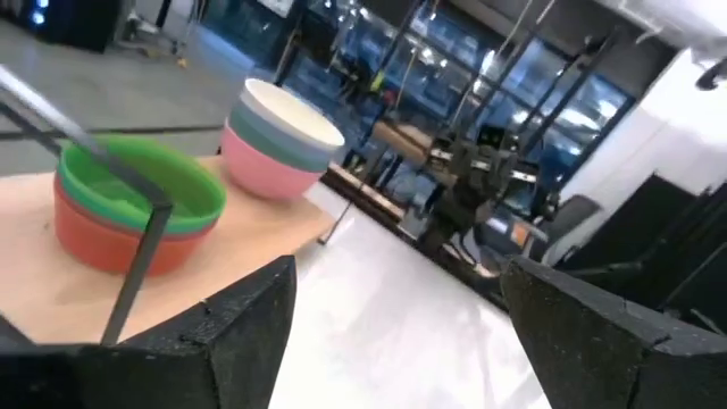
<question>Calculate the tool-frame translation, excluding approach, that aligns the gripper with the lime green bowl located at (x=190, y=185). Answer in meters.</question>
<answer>left by 0.174 meters; down by 0.040 meters</answer>
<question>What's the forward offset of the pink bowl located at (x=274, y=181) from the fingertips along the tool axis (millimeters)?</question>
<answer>355 millimeters</answer>
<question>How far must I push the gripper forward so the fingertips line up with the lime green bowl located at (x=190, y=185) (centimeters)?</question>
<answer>22.6 centimeters</answer>
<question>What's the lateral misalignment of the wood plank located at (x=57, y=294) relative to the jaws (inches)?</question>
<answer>left by 8.4 inches</answer>
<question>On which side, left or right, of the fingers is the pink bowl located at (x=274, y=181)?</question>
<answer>left</answer>
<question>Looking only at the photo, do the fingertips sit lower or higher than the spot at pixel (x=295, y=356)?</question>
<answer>higher</answer>
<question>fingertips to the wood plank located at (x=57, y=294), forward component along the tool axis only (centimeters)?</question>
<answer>10.7 centimeters</answer>
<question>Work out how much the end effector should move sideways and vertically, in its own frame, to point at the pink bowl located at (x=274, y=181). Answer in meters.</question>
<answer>left by 0.130 meters; down by 0.073 meters</answer>
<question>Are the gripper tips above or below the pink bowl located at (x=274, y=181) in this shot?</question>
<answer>below</answer>
